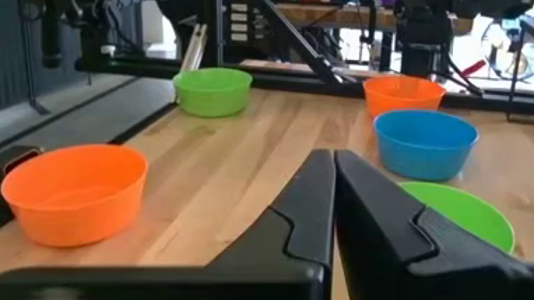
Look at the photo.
the blue mini bowl at (424, 152) ahead of fingertips along the gripper's axis: 0.339 metres
lateral and vertical TCP move to the orange mini bowl at (73, 190): left: 0.231 metres; down: 0.184 metres
the blue mini bowl at (424, 152) L-R distance from jaws: right: 0.121 metres
fingertip plane to the orange mini bowl at (73, 190): 0.282 metres
